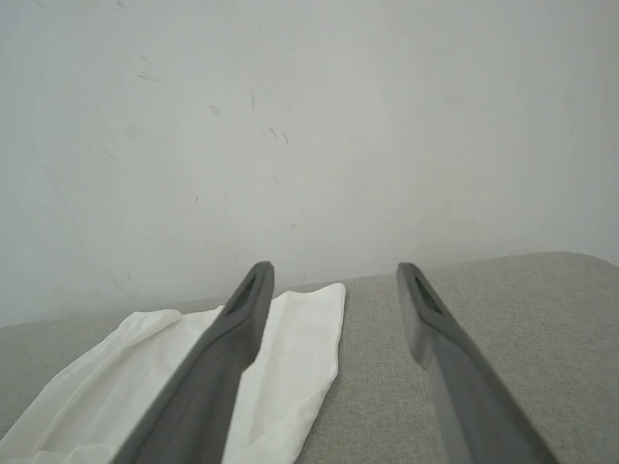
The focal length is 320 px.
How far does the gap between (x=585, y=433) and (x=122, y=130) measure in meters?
0.68

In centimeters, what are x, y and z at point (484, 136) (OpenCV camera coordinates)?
(28.0, -15.3, 48.2)

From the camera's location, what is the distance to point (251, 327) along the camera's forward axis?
0.08 meters

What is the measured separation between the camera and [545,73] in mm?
429

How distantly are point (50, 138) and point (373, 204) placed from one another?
22.26 inches

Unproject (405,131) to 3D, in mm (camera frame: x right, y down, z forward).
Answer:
(154, -162, 495)

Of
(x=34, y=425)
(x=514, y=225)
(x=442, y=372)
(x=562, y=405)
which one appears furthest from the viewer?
(x=514, y=225)

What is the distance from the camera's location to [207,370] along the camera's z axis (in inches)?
2.68

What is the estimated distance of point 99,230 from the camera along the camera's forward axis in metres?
0.64

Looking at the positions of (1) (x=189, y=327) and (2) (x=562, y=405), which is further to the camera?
(1) (x=189, y=327)

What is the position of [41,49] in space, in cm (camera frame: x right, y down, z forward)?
(-41.2, -28.1, 49.8)

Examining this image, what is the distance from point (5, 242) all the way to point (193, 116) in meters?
0.51

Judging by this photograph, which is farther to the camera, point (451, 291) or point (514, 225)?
point (514, 225)

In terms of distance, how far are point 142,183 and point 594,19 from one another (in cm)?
75.1

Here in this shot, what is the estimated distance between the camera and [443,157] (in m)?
0.51

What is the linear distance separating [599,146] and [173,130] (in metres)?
0.69

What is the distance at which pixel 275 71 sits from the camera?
480 millimetres

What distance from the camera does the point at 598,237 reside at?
0.53m

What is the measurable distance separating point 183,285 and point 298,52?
1.626 feet

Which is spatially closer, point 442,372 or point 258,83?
point 442,372

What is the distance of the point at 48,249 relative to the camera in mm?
672

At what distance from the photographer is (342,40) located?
1.477 ft

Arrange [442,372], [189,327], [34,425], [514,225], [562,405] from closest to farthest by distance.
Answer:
[442,372] → [562,405] → [34,425] → [189,327] → [514,225]
